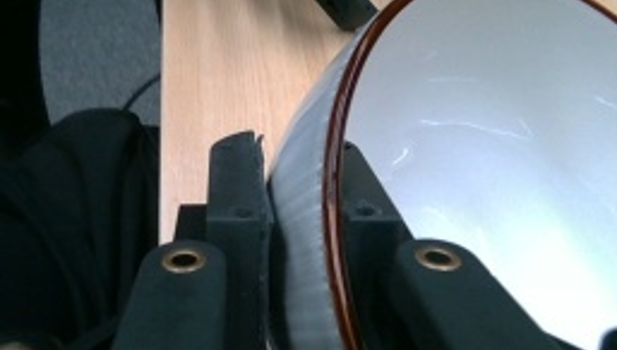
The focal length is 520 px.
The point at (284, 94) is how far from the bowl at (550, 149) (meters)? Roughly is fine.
approximately 0.14 meters
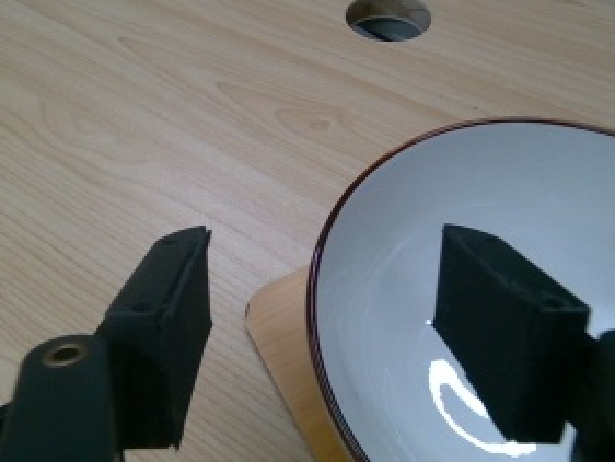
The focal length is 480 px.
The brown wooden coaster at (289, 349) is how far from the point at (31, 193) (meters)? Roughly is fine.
approximately 0.14 meters
